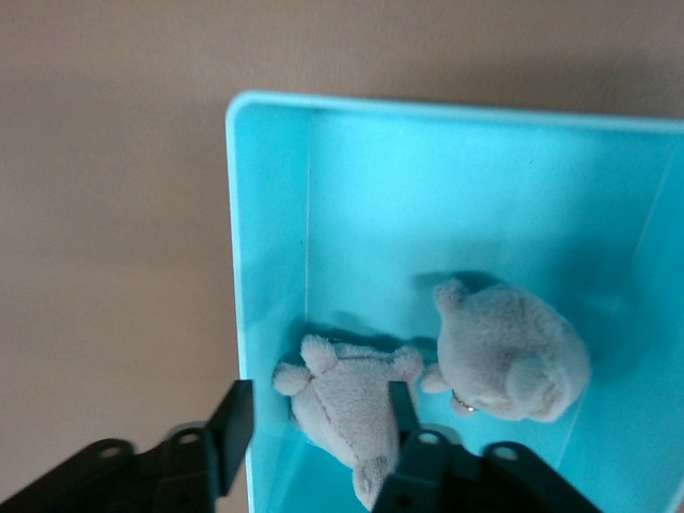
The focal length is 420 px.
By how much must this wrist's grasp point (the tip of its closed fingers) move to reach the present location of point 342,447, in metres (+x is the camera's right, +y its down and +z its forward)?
(0.008, 0.063, 0.114)

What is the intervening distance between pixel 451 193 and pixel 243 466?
1.109 feet

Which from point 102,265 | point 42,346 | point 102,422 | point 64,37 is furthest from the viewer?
point 102,422

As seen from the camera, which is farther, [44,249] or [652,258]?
[44,249]

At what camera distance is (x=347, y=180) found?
28.1cm

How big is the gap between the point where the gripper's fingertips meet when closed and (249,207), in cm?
10.4

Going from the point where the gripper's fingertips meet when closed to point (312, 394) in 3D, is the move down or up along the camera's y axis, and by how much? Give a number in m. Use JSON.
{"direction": "down", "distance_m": 0.029}

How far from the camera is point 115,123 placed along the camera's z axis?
0.297m

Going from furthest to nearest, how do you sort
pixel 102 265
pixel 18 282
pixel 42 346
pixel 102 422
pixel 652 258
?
pixel 102 422 > pixel 42 346 > pixel 18 282 > pixel 102 265 > pixel 652 258

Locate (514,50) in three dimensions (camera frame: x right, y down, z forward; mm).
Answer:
(96, -120, 233)

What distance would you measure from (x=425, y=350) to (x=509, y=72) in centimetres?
20.1

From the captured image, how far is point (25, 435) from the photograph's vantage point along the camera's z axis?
0.465m

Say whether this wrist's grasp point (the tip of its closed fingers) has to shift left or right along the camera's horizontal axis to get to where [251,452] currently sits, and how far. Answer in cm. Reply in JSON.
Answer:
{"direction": "left", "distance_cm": 5.0}

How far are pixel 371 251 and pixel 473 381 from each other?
111 mm

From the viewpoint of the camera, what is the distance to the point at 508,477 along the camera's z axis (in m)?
0.099

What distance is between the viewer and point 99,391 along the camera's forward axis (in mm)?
414

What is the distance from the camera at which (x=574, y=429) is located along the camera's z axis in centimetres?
32.4

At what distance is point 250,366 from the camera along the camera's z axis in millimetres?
239

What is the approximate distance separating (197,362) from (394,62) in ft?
0.971

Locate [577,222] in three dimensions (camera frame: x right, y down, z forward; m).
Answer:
(0.149, -0.025, 0.264)

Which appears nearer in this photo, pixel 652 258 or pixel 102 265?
pixel 652 258

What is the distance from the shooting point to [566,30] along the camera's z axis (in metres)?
0.225

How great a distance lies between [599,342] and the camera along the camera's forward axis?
295 millimetres

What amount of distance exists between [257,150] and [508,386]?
0.186m

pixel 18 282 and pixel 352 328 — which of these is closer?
pixel 352 328

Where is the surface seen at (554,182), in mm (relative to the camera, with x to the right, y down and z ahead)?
(130, -49, 257)

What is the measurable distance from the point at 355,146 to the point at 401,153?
0.100 feet
